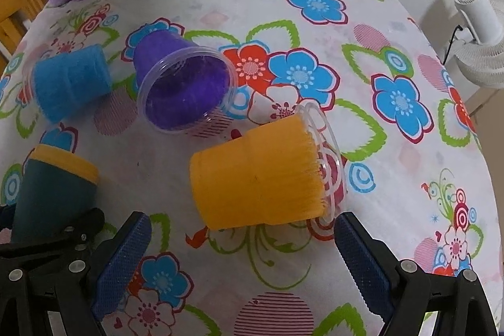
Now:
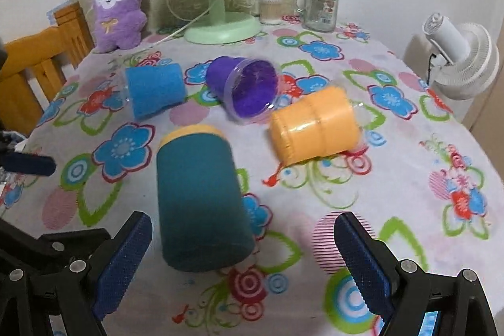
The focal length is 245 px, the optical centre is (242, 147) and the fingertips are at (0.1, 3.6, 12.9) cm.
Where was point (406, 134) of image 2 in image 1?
[406, 171]
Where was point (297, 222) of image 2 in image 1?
[221, 300]
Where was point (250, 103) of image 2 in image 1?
[183, 107]
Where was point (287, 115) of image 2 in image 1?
[207, 160]
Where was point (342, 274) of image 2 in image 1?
out of view
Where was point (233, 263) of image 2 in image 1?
[149, 330]
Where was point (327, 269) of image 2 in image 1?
out of view
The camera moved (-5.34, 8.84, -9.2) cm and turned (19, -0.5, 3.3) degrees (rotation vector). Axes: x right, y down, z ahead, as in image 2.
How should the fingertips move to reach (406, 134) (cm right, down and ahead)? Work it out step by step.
In image 1: (406, 171)
Lens distortion: large, but it has little effect on this depth
Corrected for the turn = (406, 171) rotated by (-19, 0.5, -3.3) degrees = (427, 249)
Parallax in y = 249 − 134 = 115 px
Pixels from centre = 249 − 147 = 102 px
Depth = (focal length × move down − pixels from centre × move ahead) / parallax = (245 × 8.84 − 102 × (-9.2)) / 115 = (2165.8 − (-938.4)) / 115 = 3104.2 / 115 = 27.0 cm
Right of the camera ≈ 21.6 cm
Down from the camera ≈ -1.7 cm
Offset = (right, down, depth) − fingertips = (21.6, -1.7, 27.0) − (0.1, 3.6, 12.9) = (21.5, -5.3, 14.1) cm
Between the fingers? no
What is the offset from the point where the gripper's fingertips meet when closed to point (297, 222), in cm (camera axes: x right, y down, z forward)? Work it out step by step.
In image 1: (221, 300)
Lens distortion: too large to triangulate
Depth by eye ≈ 19.8 cm
Right of the camera ≈ 4.7 cm
Down from the camera ≈ 6.3 cm
Offset = (right, down, depth) − fingertips = (4.7, 6.3, 19.8) − (0.1, 3.6, 12.9) = (4.6, 2.7, 6.9) cm
Between the fingers? no
